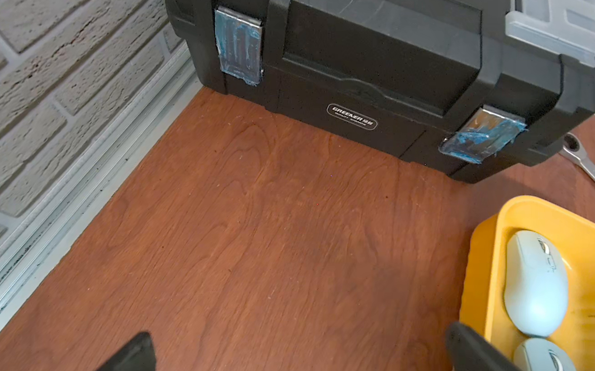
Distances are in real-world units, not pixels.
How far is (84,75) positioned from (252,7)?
0.687 ft

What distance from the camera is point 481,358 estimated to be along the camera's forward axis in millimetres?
79

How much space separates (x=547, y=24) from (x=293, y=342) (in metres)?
0.367

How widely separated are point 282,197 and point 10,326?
0.918 ft

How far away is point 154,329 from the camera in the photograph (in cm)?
31.3

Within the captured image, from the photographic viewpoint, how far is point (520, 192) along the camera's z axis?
1.351ft

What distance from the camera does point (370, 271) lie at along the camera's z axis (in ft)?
1.161

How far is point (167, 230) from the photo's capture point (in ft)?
1.130

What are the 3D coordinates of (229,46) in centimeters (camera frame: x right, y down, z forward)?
(-6.8, -13.2, 30.0)

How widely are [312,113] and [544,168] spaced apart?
1.154 ft

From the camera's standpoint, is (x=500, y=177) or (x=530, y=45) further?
(x=500, y=177)

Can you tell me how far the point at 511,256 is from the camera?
35.2 cm

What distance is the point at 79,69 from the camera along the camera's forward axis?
0.327 meters

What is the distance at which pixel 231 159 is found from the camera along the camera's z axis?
378 mm

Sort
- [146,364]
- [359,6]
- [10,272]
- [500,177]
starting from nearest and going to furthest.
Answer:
[146,364]
[359,6]
[10,272]
[500,177]

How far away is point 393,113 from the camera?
313 mm

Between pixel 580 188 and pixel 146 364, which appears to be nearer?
pixel 146 364

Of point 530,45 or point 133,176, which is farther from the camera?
point 133,176

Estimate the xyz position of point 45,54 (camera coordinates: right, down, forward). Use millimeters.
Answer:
(-235, -116, 285)

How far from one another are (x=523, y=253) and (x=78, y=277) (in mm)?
474

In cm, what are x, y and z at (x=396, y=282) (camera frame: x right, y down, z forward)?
(11.4, 10.2, 35.3)

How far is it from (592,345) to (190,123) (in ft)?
1.708

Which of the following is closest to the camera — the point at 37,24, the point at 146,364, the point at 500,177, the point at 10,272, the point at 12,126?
the point at 146,364
